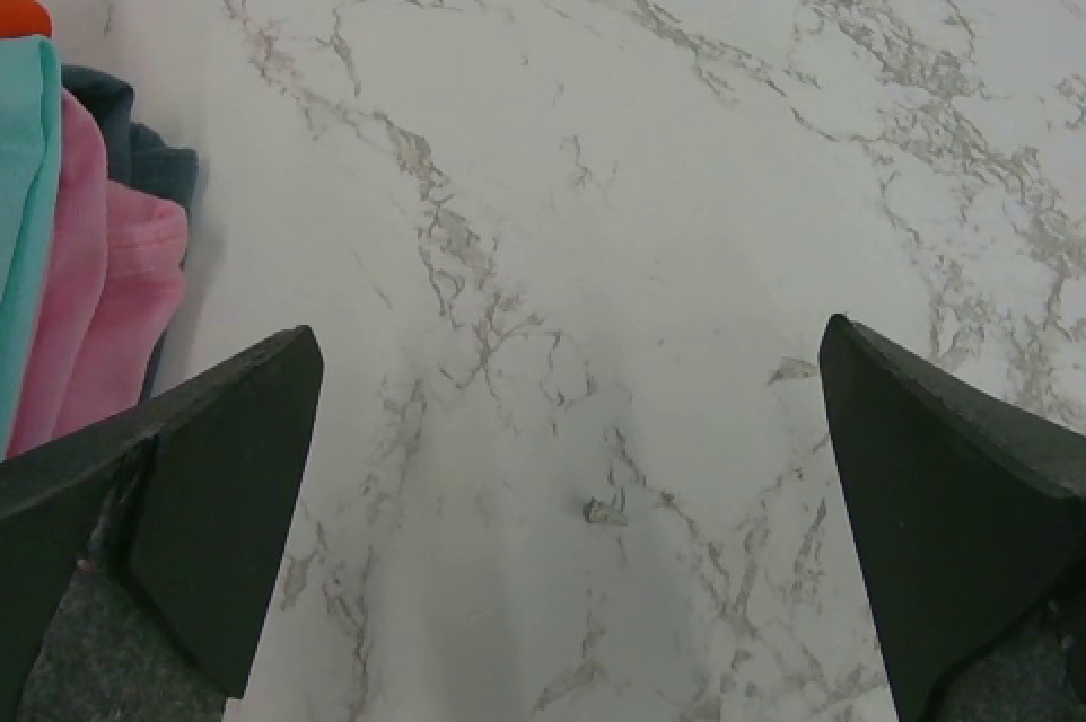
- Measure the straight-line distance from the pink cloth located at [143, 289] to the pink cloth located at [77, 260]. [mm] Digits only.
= 21
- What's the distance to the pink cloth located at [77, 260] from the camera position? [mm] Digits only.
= 197
